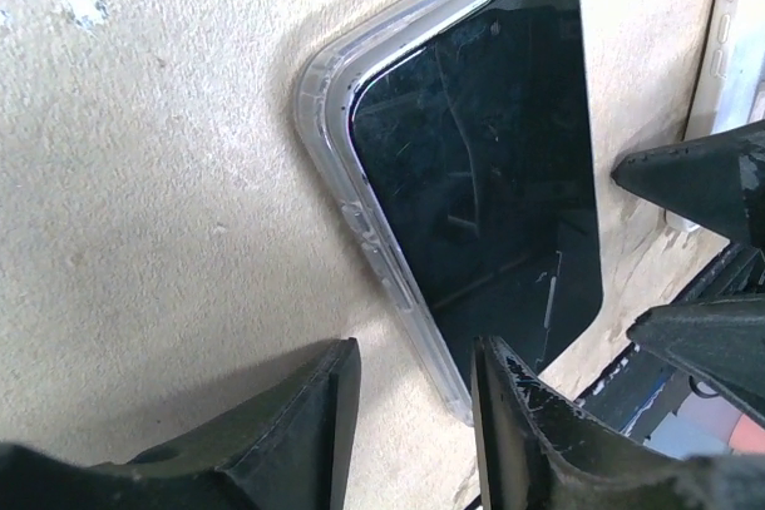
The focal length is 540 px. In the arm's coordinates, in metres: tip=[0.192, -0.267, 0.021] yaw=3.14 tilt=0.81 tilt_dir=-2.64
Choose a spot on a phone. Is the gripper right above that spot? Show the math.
Phone: at (443, 100)
Going straight down, the gripper lands at: (381, 323)
Error right in the picture ≈ 0.006 m
Error up in the picture ≈ 0.066 m
Picture right, in the arm's axes = (cos(yaw), sin(yaw)) = (cos(3.14), sin(3.14)) = (-1.000, 0.002)
Picture up, in the arm's axes = (-sin(yaw), cos(yaw)) = (-0.002, -1.000)
Move = error right × picture right + error up × picture up = 0.006 × (-1.000, 0.002) + 0.066 × (-0.002, -1.000) = (-0.006, -0.066) m
Target = tip + move = (0.192, -0.267) + (-0.006, -0.066) = (0.186, -0.333) m
Distance to move = √((-0.006)² + (-0.066)²) = 0.066 m
Lined up (within 0.02 m)? 0.066 ≥ 0.02, so no
